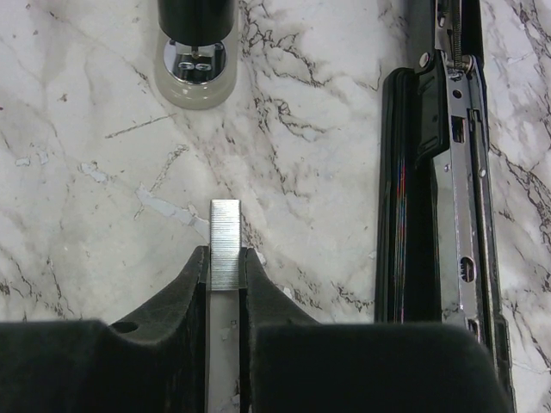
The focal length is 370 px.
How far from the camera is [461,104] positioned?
158mm

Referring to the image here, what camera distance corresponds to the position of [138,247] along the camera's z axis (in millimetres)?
149

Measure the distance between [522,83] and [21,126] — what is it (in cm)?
24.1

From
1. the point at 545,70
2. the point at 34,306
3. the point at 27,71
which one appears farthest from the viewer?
the point at 545,70

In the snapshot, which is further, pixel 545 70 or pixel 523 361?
pixel 545 70

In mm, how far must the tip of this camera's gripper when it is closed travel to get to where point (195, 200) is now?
29

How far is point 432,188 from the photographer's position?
0.155 m

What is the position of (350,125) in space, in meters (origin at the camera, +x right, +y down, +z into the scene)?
(0.035, -0.038, 0.178)

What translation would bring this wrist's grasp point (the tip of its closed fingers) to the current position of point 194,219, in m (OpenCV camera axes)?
(-0.016, -0.014, 0.007)

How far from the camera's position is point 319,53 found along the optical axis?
0.184 meters

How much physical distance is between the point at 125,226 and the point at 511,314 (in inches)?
6.70

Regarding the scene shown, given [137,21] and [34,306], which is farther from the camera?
[137,21]

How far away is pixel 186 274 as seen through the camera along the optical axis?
109 millimetres

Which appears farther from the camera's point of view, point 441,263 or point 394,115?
point 394,115

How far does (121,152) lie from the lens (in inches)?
6.16

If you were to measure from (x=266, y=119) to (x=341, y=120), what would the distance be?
35mm

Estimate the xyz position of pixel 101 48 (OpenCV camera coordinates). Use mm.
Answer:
(-81, -73, 166)

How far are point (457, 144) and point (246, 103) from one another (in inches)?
3.52

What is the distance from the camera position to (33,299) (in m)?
0.137

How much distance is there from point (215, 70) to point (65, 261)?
0.102 metres

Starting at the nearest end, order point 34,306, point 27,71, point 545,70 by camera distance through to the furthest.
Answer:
point 34,306, point 27,71, point 545,70

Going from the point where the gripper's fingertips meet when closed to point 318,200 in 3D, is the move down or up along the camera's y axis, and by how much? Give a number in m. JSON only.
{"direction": "up", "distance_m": 0.022}

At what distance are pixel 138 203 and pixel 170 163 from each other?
2.2 centimetres

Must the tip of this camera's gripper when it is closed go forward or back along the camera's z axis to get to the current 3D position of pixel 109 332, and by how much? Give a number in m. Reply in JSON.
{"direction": "back", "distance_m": 0.112}

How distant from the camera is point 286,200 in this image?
16.4cm

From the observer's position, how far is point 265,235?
15.9 centimetres

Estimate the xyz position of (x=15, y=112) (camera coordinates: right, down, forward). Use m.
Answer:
(-0.113, -0.041, 0.152)
